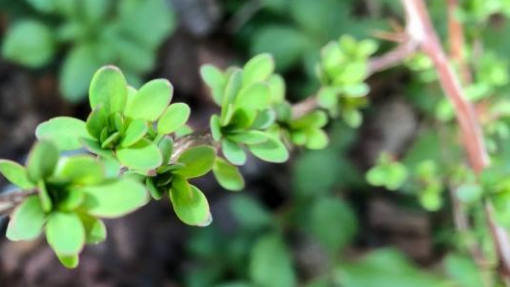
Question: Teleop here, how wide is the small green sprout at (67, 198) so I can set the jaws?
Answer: approx. 21 millimetres

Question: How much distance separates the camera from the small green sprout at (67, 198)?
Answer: approx. 136 millimetres

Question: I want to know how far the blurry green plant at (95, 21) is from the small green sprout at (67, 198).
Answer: approx. 165 millimetres

